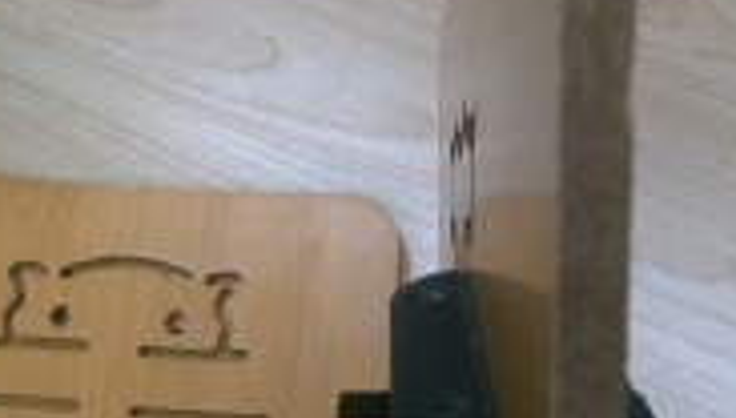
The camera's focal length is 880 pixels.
What's the length of the vector from point (134, 279) to point (243, 26), in millimeters? Digits only. 79
What's the length of the vector from point (697, 291) to point (717, 263), in millimeters? Digits only. 9
What's the length of the vector from point (496, 399) to point (396, 46), in millimeters? Digits only. 174
Point (532, 363) or point (134, 279): which one is nearer the camera? point (532, 363)
In terms of distance from the camera, by what margin does point (243, 26) exceed point (496, 399), in millimeters? Digits only. 173
Which one is more distant from the lens: point (697, 291) or point (396, 46)? point (396, 46)
Distance from camera to point (717, 263): does it exceed 480 mm? no
